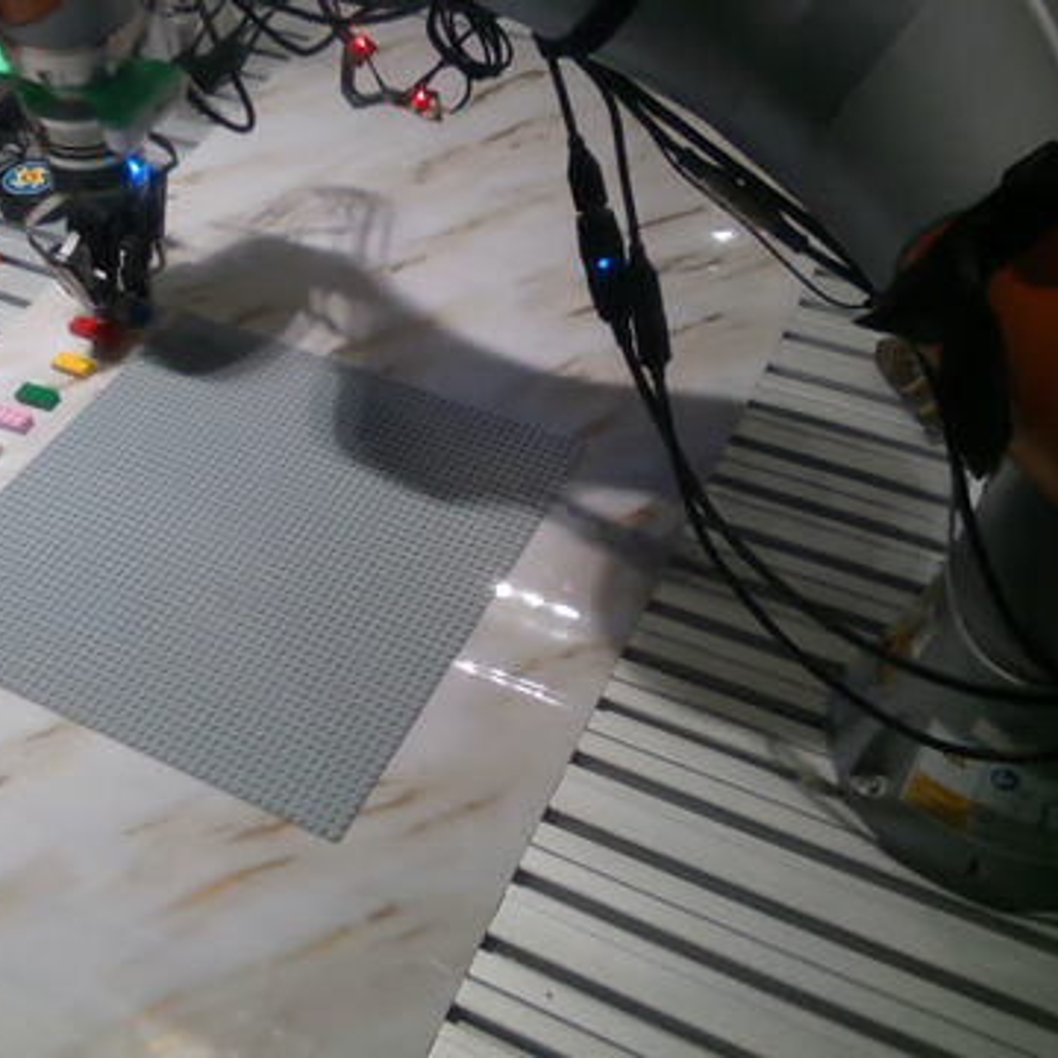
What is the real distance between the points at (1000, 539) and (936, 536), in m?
0.047
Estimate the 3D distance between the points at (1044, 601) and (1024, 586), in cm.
1.2
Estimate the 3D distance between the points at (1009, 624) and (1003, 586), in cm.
2.0
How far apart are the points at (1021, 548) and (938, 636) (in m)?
0.063
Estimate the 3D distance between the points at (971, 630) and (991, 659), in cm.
1.8
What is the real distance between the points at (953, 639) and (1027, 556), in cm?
5.6
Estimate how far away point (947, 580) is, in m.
0.704
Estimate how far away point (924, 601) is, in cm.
72.2
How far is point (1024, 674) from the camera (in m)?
0.668
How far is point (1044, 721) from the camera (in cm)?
67.5
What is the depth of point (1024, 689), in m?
0.671
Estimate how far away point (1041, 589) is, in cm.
66.7
